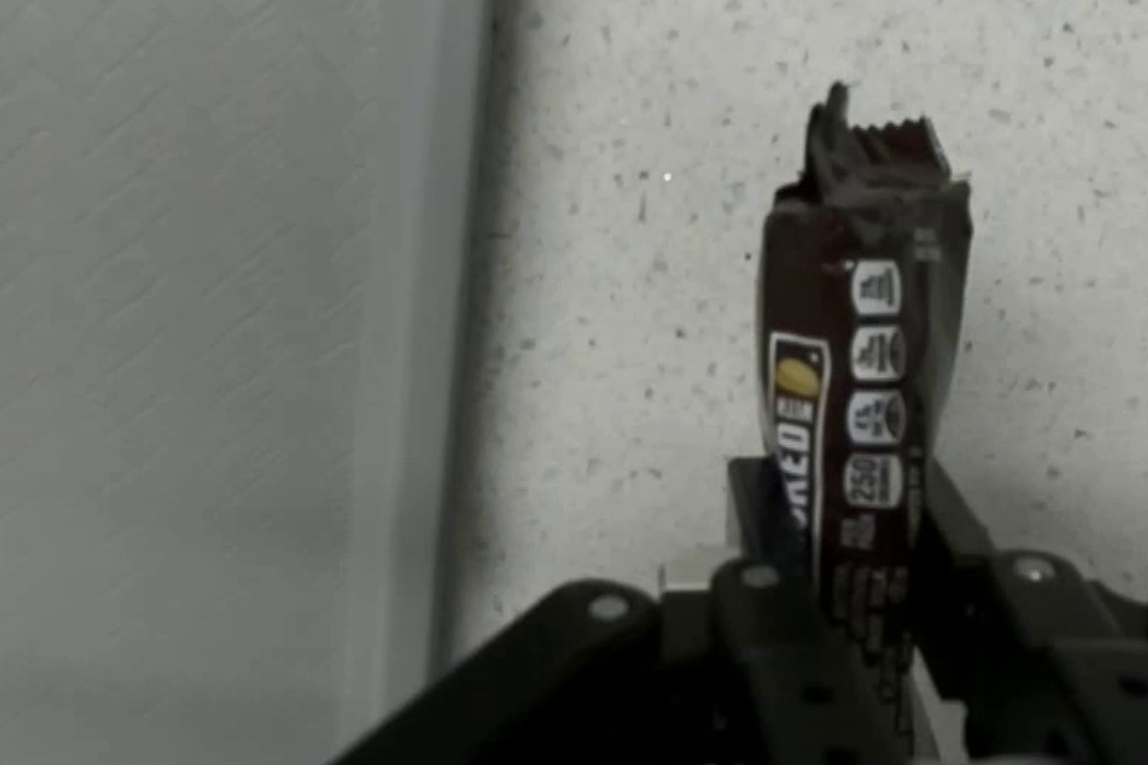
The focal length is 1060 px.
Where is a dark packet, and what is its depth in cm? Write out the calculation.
Position in the image: (863, 263)
Edge pixels: (762, 406), (936, 424)
Apparent span = sqrt((936 - 762)^2 + (424 - 406)^2) = 175 px
Real span: about 2.3 cm
Depth = focal length * real span / apparent span = 1060 * 2.3 / 175 = 13.9 cm
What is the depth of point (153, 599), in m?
0.227
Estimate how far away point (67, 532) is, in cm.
22.1
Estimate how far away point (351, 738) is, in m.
0.240
